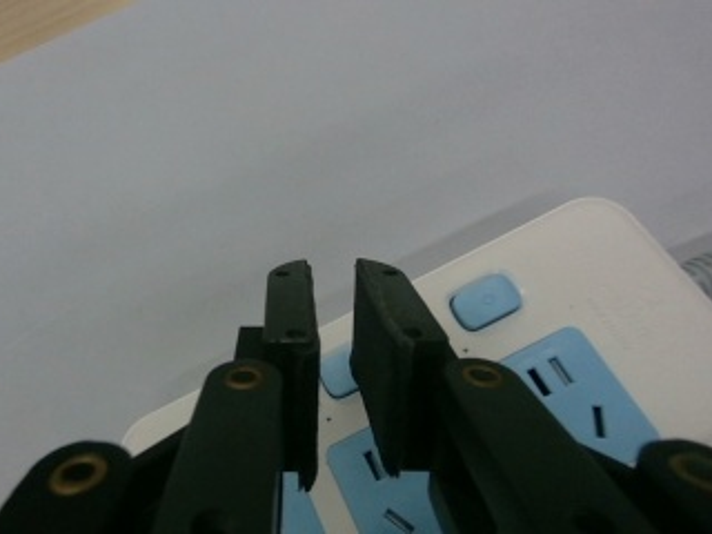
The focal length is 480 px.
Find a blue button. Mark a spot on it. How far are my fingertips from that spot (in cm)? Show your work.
Where the fingertips would meet: pixel (334, 299), depth: about 11.4 cm
Blue button: pixel (488, 299), depth: about 13.4 cm
Ahead = object depth - fingertip depth = 13.4 - 11.4 = 2.0 cm
Right of the fingertips: about 4.5 cm
Down from the fingertips: about 0.1 cm
Straight-line distance = sqrt(ahead^2 + right^2 + down^2) = sqrt(2.0^2 + 4.5^2 + 0.1^2) = 4.9 cm
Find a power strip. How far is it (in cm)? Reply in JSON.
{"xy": [570, 303], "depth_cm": 13.1}
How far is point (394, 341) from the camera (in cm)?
7.7
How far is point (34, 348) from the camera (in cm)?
19.3
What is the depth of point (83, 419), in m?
0.178
